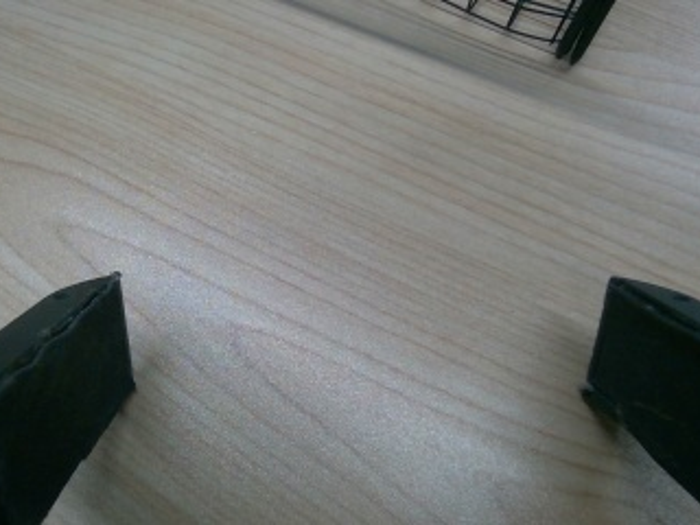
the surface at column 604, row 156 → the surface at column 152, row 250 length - 117 millimeters
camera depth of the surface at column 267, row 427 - 93 millimeters
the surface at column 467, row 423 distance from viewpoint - 97 millimeters
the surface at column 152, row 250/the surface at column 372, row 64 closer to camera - the surface at column 152, row 250
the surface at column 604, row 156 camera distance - 129 millimeters
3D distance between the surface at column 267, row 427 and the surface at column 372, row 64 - 103 millimeters
